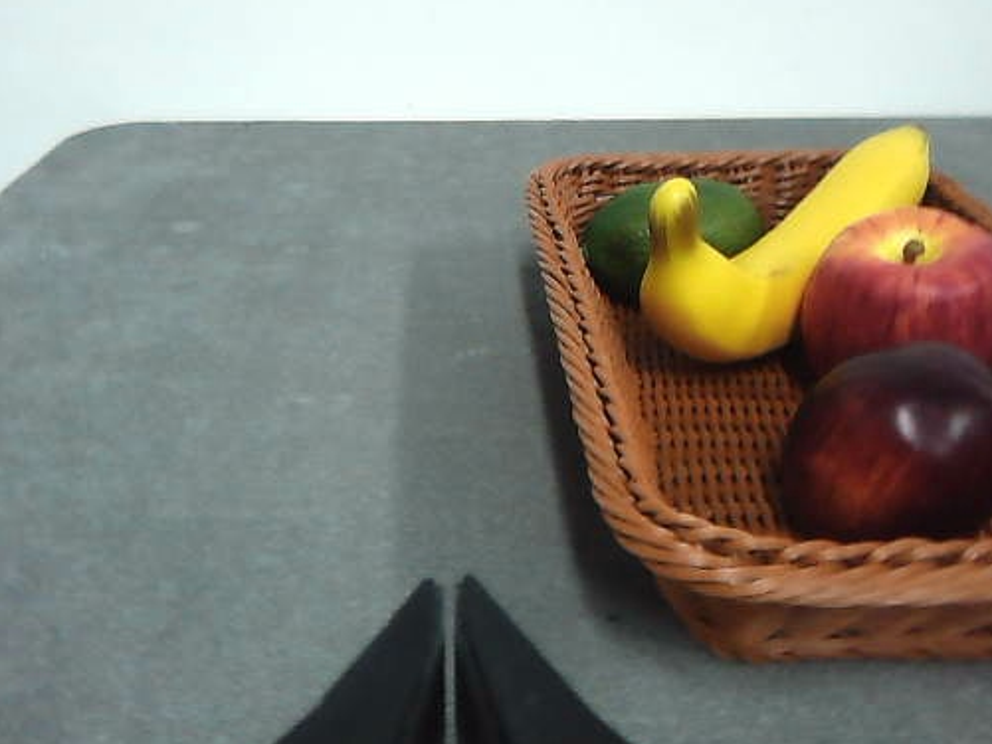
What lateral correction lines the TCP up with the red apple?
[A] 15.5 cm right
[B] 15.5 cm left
[A]
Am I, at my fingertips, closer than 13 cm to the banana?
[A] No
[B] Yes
[A]
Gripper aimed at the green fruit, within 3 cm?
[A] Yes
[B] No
[B]
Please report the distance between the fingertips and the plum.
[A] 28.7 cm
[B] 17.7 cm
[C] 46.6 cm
[B]
